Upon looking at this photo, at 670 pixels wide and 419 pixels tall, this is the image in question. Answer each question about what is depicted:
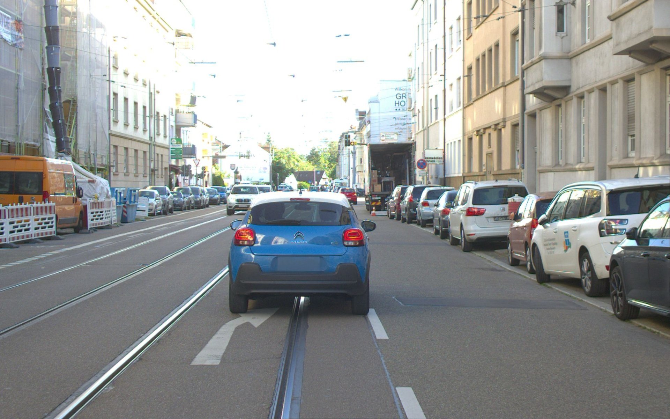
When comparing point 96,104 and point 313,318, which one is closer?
point 313,318

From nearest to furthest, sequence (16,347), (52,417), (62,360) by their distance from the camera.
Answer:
1. (52,417)
2. (62,360)
3. (16,347)

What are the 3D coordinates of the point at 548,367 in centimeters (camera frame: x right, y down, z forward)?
(193, 144, 1066)

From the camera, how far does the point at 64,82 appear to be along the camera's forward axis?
150ft

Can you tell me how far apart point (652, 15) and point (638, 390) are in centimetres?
1663

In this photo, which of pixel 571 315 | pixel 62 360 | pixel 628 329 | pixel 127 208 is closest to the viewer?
pixel 62 360

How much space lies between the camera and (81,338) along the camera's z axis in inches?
473

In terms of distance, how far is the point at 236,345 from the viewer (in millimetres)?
11647

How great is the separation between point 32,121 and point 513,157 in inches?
750

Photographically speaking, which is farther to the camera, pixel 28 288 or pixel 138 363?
pixel 28 288

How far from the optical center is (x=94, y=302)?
52.2 feet

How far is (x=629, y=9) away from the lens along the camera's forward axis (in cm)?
2629

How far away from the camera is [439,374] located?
33.0ft

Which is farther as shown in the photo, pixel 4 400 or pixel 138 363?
pixel 138 363

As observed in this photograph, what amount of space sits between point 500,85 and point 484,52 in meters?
6.84

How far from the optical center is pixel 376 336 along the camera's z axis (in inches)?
492

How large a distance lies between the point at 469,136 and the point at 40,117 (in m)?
26.9

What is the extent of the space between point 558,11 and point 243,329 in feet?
81.1

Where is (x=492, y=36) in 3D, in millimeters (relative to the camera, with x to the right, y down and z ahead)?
(7196, -7555, 53867)

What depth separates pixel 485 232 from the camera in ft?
95.0

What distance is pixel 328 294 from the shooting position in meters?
13.5

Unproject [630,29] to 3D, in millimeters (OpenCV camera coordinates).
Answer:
(6627, -3884, 26601)

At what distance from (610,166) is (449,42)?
143 ft
